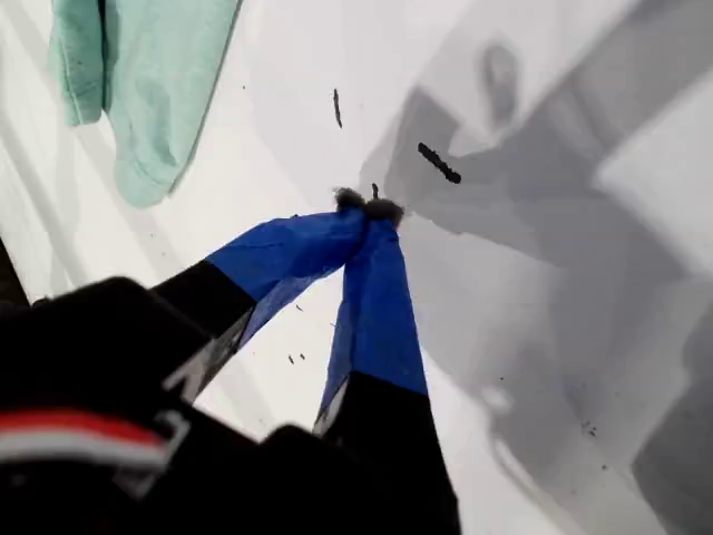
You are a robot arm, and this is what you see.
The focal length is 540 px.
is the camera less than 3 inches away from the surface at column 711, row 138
nope
